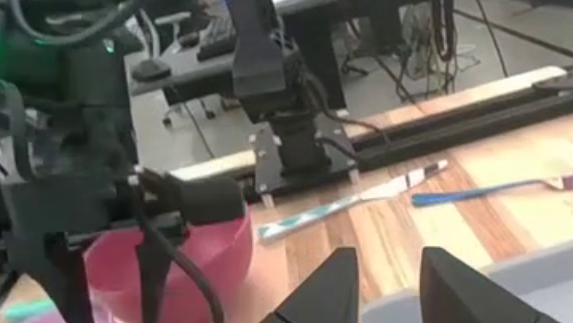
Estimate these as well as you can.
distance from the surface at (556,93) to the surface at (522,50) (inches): 125.1
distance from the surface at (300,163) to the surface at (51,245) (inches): 13.5
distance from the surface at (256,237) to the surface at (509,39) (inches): 148.7
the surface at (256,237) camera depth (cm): 56.1
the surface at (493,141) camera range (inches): 23.9
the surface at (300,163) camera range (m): 0.631
